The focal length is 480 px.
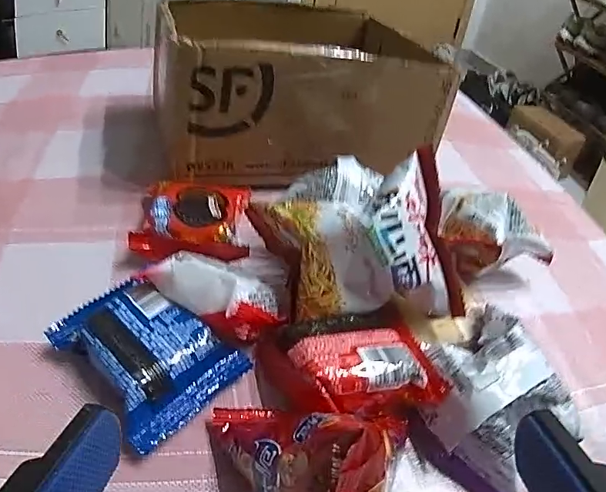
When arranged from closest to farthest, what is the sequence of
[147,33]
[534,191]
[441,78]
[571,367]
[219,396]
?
1. [219,396]
2. [571,367]
3. [441,78]
4. [534,191]
5. [147,33]

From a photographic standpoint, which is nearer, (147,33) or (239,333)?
(239,333)

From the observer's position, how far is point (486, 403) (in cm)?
18.0

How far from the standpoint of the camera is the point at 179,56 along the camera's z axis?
0.25 metres

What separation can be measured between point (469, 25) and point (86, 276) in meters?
2.64

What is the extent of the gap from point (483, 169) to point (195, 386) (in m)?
0.35

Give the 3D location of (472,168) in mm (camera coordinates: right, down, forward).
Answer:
(158, -74, 421)

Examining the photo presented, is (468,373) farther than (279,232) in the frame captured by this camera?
No

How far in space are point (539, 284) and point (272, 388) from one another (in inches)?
8.24

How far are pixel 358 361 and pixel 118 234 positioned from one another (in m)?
0.17

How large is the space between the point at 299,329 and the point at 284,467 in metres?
0.07

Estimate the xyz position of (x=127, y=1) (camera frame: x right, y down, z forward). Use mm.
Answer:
(-618, -866, 1424)

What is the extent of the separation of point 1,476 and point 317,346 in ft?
0.49

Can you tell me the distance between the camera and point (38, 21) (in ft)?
4.46

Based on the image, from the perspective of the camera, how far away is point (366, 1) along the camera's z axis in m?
2.13

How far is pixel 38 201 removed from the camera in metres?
0.29

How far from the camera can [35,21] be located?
4.458 ft

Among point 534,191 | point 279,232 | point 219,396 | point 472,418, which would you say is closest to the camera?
point 472,418

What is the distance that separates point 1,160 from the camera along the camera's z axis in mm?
319

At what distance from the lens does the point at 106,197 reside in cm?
30.1

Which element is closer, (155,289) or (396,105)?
(155,289)

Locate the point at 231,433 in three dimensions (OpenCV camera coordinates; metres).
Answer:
(-0.029, 0.075, 0.178)

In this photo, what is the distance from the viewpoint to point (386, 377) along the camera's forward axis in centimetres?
19.0
